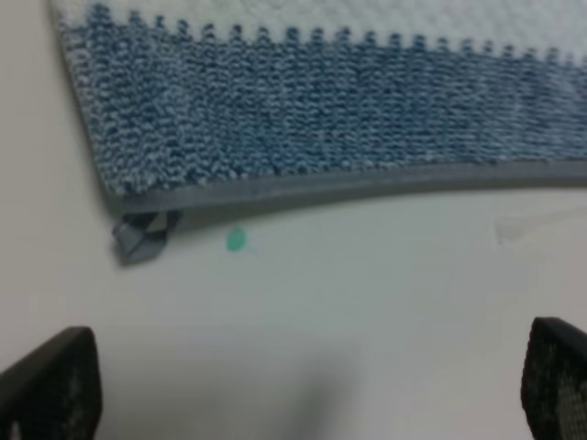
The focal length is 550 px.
What's the depth to the point at (436,374)? about 23.7 cm
What's the depth to the point at (260,366)? about 20.9 cm
What's the depth to the point at (502,168)? about 20.3 cm
